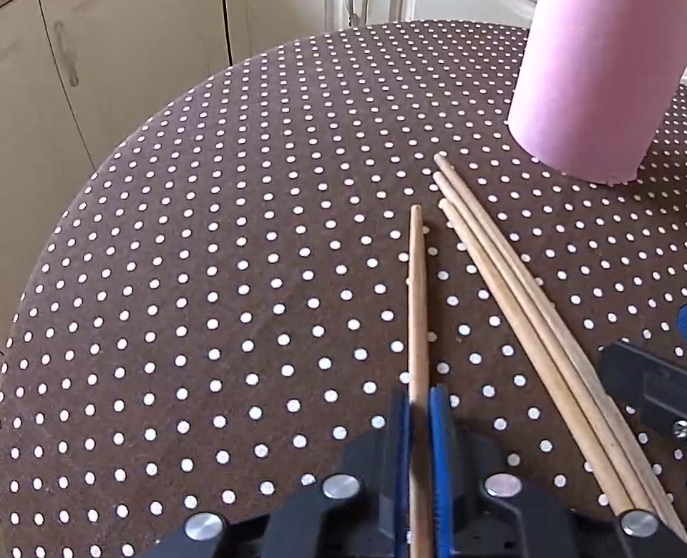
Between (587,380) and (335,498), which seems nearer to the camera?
(335,498)

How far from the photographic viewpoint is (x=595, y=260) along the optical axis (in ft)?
0.519

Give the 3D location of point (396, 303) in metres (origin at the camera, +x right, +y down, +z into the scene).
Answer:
(0.018, 0.008, 0.148)

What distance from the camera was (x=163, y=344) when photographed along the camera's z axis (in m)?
0.141

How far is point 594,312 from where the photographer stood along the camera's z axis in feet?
0.468

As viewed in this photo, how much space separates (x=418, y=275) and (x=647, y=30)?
0.448 feet

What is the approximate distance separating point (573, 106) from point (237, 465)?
0.192 meters

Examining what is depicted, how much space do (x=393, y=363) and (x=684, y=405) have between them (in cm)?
8.6

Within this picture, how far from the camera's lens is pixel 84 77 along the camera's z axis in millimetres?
674

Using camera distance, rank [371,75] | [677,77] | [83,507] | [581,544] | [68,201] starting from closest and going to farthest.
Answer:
[581,544], [83,507], [677,77], [371,75], [68,201]

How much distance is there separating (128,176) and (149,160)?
0.54 inches

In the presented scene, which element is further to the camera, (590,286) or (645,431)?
(590,286)

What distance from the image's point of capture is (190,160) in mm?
202

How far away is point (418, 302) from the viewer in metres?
0.144

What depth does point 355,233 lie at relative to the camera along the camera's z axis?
16.8 centimetres

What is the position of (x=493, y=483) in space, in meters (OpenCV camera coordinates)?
(0.028, 0.040, 0.076)

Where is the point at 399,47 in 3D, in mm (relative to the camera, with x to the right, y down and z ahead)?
(34, -163, 278)

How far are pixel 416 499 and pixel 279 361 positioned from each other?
0.059 meters

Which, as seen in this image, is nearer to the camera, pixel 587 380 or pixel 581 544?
pixel 581 544

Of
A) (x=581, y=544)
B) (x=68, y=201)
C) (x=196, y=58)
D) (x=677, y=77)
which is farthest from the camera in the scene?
(x=196, y=58)

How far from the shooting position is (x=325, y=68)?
10.13 inches

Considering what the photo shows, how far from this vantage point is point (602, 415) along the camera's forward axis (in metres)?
0.114

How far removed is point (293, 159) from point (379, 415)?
12.4 cm
